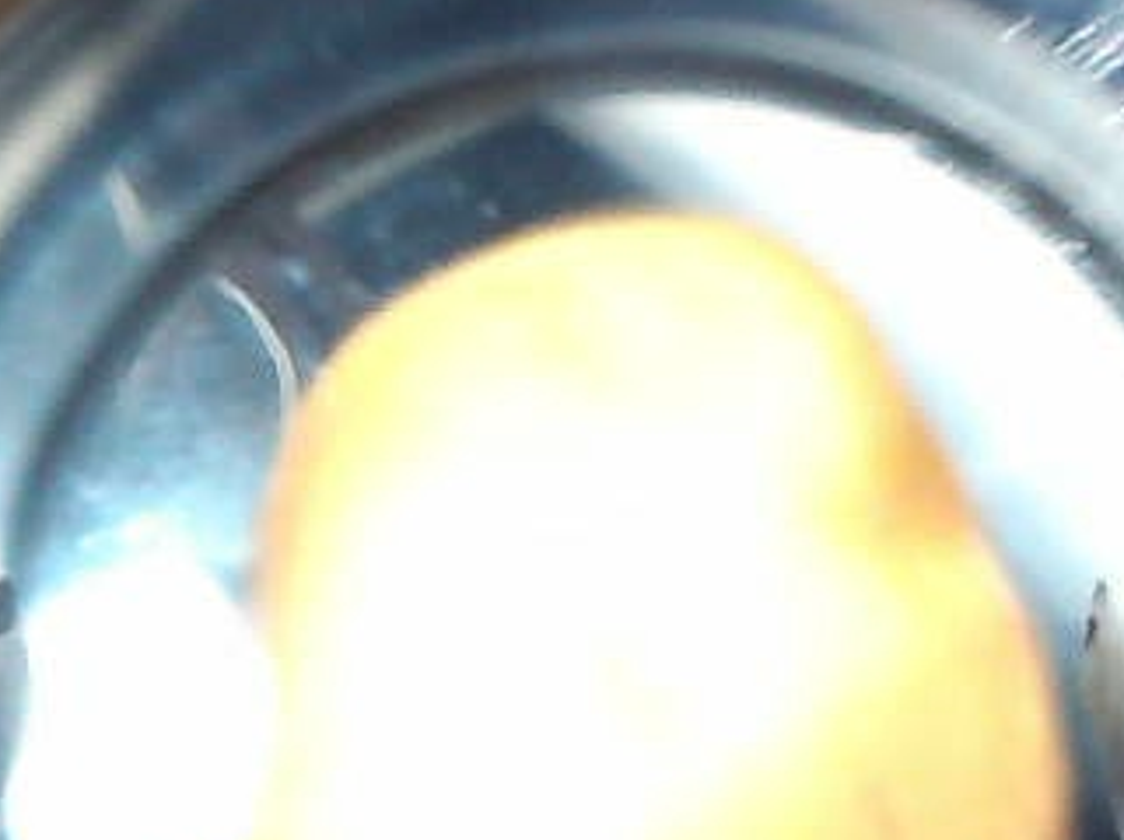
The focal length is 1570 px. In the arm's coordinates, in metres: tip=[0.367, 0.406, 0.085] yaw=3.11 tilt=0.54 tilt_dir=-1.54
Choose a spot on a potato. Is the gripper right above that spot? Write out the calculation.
Potato: at (635, 670)
Spot straight below the gripper: (558, 622)
Gap right in the picture ≈ 0.006 m
Gap up in the picture ≈ -0.002 m
Picture right, in the arm's axes = (cos(yaw), sin(yaw)) = (cos(3.11), sin(3.11)) = (-1.000, 0.032)
Picture up, in the arm's axes = (-sin(yaw), cos(yaw)) = (-0.032, -1.000)
Move = gap right * picture right + gap up * picture up = 0.006 * (-1.000, 0.032) + (-0.002) * (-0.032, -1.000) = (-0.006, 0.002) m
Goal = tip + move = (0.367, 0.406) + (-0.006, 0.002) = (0.361, 0.408) m
Distance to move = sqrt((-0.006)^2 + 0.002^2) = 0.006 m
Lined up (within 0.02 m)? 0.006 < 0.02, so yes
